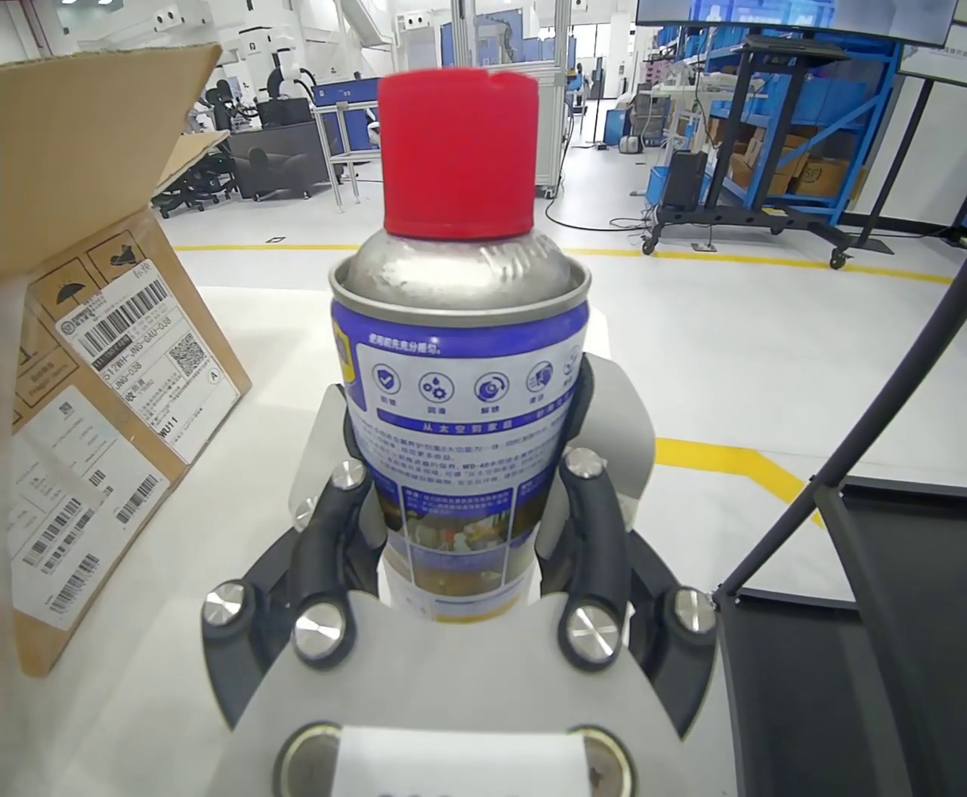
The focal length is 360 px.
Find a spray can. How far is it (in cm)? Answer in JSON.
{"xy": [461, 314], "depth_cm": 6.8}
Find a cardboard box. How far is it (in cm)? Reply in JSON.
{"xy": [129, 377], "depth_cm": 22.1}
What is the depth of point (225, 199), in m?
3.533
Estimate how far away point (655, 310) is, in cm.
154.1
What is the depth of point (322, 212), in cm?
300.3
